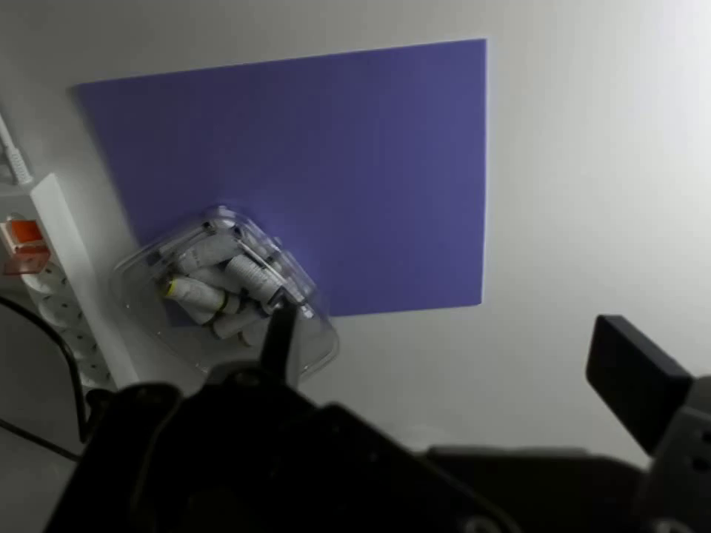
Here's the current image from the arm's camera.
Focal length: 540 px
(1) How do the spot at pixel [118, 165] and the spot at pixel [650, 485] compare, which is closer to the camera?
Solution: the spot at pixel [650, 485]
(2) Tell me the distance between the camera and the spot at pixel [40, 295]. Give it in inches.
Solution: 20.0 inches
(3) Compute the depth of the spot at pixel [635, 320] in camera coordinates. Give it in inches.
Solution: 23.4 inches
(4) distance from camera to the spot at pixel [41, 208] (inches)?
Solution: 18.2 inches
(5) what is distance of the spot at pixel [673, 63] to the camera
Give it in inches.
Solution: 17.3 inches
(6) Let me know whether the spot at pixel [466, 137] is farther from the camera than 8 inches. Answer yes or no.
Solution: yes
